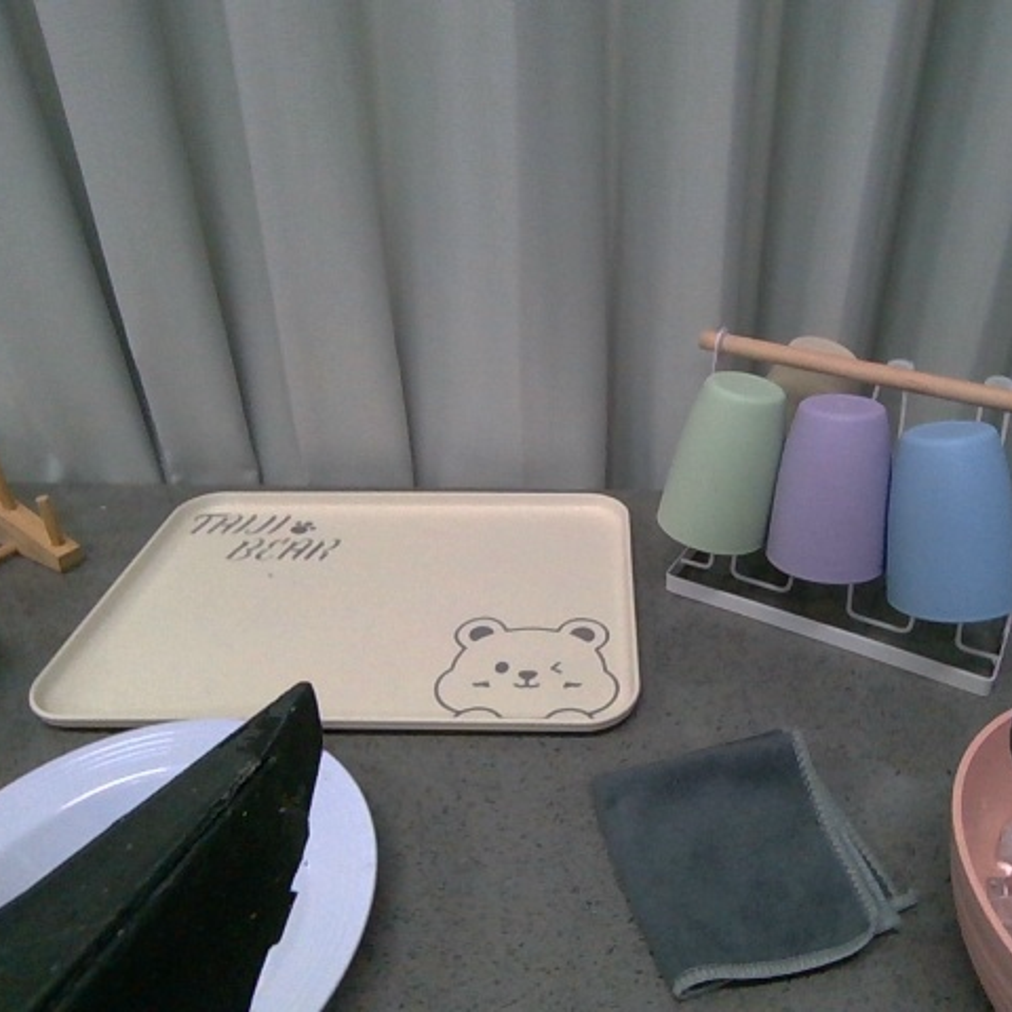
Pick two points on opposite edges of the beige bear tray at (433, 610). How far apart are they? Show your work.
Actual span ≈ 38.6 cm
Opposite edges: (91, 612), (633, 612)
Apparent span = 633 - 91 = 542 px
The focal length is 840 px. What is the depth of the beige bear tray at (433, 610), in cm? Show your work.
Depth = focal length × actual span / apparent span = 840 × 38.6 / 542 = 59.8 cm
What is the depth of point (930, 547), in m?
0.496
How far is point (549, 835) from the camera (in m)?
0.439
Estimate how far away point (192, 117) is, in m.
0.627
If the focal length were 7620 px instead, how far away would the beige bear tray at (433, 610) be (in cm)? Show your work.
Depth = focal length × actual span / apparent span = 7620 × 38.6 / 542 = 542.7 cm
